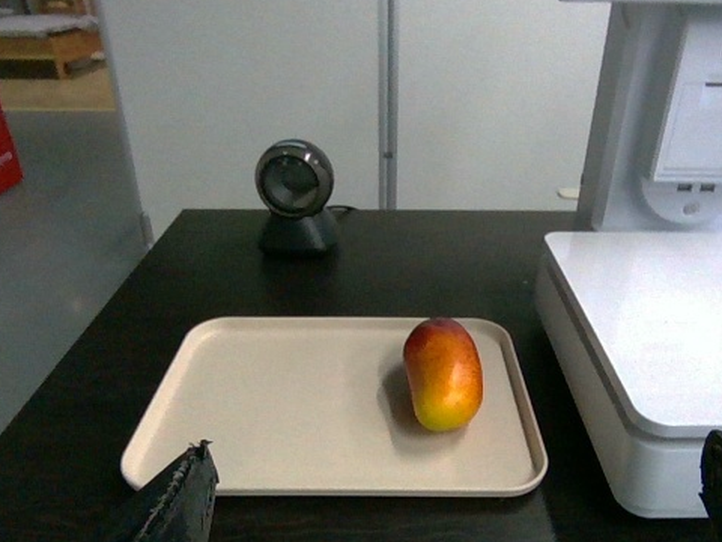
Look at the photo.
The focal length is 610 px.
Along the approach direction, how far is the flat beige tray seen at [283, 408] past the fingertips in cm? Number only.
31.2
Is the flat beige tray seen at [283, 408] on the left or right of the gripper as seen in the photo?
left
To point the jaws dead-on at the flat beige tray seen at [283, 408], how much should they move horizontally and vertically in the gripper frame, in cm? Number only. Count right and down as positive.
[-10.4, 24.8]
